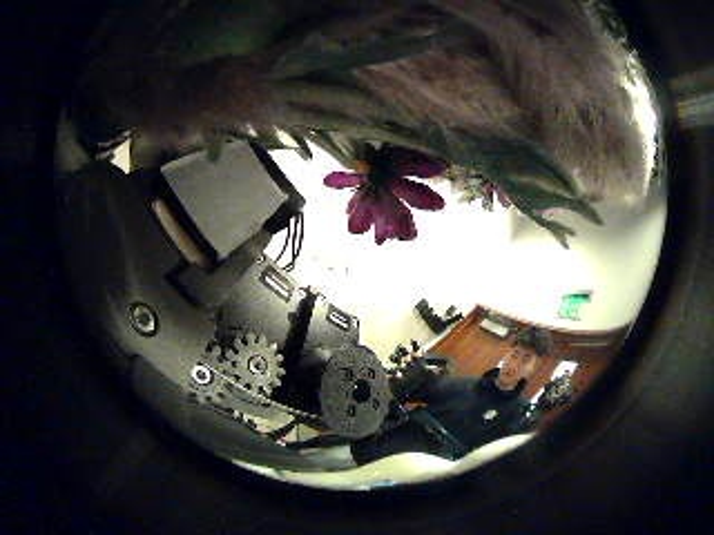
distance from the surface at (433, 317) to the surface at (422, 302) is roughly 0.20 metres
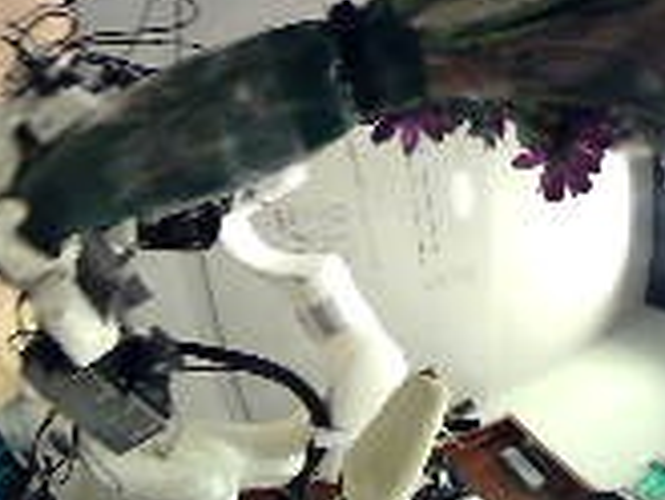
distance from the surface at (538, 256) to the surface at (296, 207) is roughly 1.19 metres
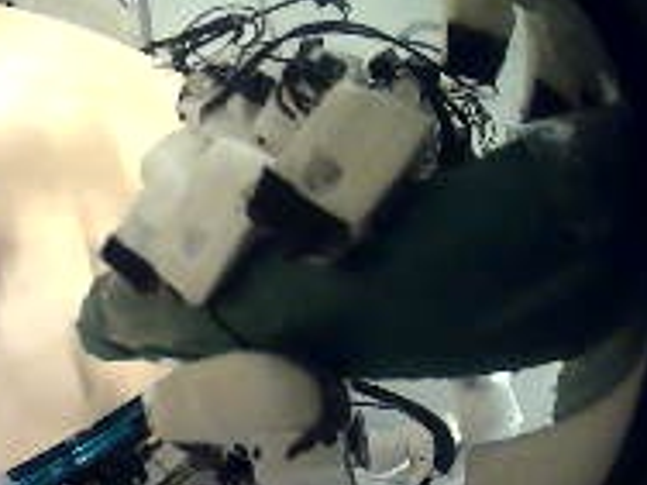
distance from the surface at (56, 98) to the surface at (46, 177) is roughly 0.15 metres
